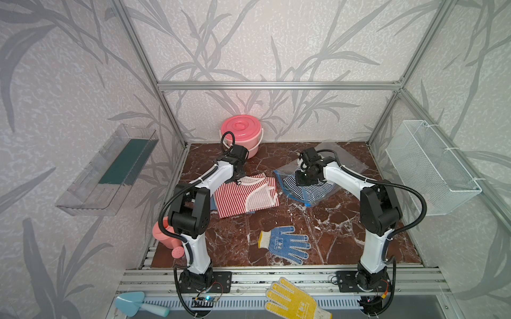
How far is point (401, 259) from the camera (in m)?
0.81
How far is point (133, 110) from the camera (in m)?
0.83
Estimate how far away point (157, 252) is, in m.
0.83
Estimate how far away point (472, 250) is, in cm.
65.6
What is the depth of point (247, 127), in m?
1.04
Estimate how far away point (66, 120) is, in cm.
55.4
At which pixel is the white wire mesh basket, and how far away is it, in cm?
(444, 184), 61.5 cm
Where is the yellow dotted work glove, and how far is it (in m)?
(299, 302), 0.706 m
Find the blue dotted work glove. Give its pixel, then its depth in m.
(280, 241), 0.846 m
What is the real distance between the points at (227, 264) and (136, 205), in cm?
46.7
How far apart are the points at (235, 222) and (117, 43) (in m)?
0.86
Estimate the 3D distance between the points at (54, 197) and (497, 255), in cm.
126.7
